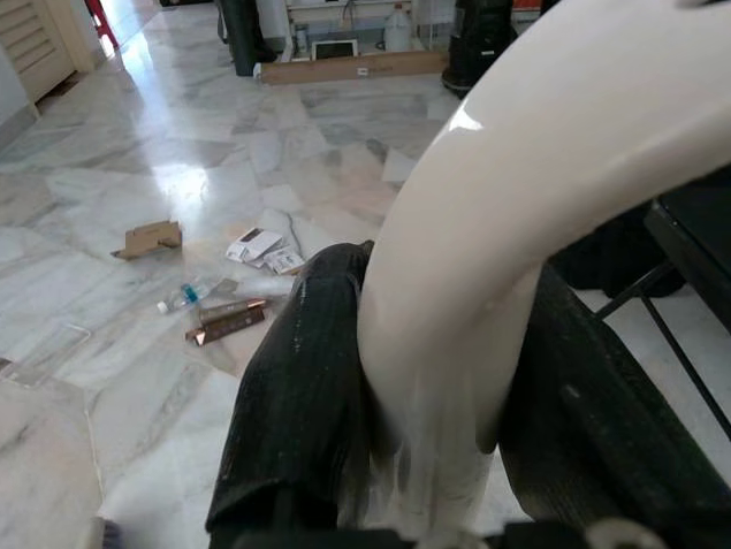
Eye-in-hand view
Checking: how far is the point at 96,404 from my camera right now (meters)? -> I'd estimate 0.957 meters.
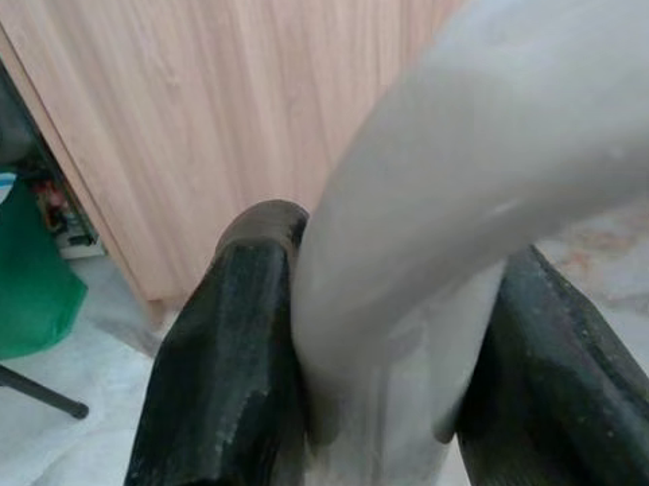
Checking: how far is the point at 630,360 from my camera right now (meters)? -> I'd estimate 0.068 meters.
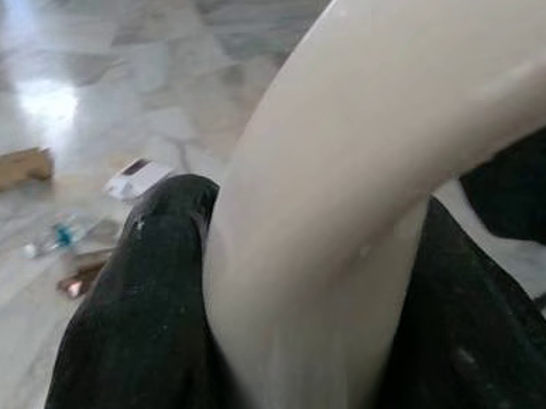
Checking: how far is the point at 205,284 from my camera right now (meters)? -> I'd estimate 0.062 meters.
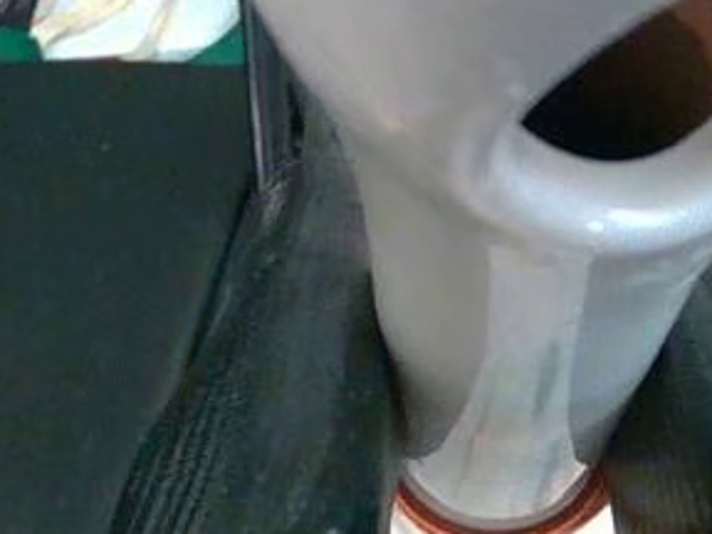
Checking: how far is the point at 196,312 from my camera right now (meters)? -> I'd estimate 0.528 meters.
